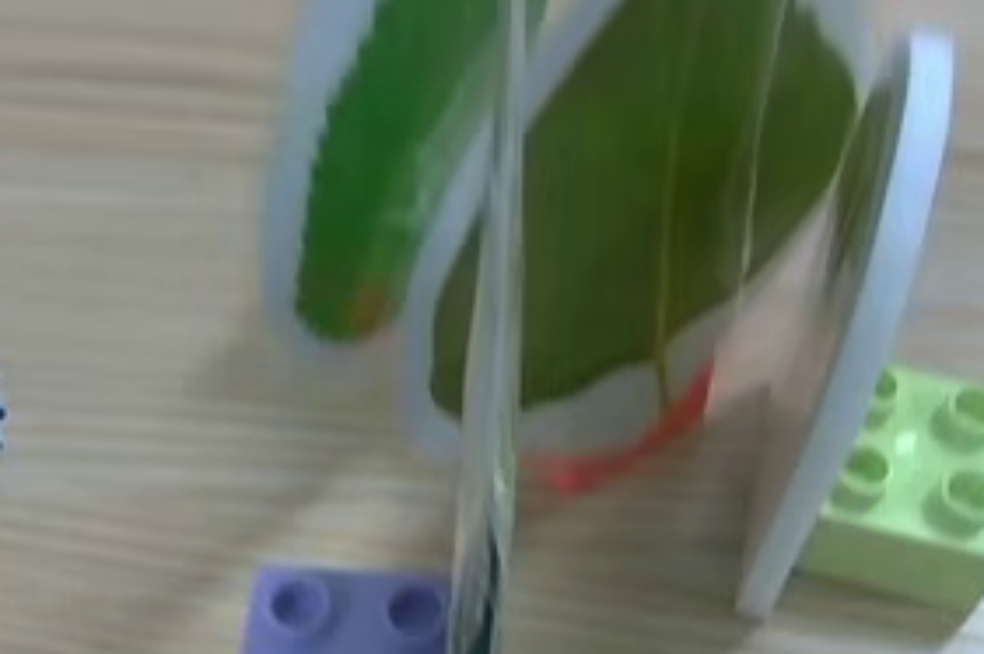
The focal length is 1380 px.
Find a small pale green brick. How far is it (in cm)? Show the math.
Position in the image: (915, 526)
Edges: (895, 593), (955, 380)
Apparent span = √((955 - 895)² + (593 - 380)²) = 221 px
True span ≈ 3.6 cm
Depth = focal length × true span / apparent span = 1380 × 3.6 / 221 = 22.5 cm
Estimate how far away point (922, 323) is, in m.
0.26
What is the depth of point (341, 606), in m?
0.19
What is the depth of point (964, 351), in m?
0.25
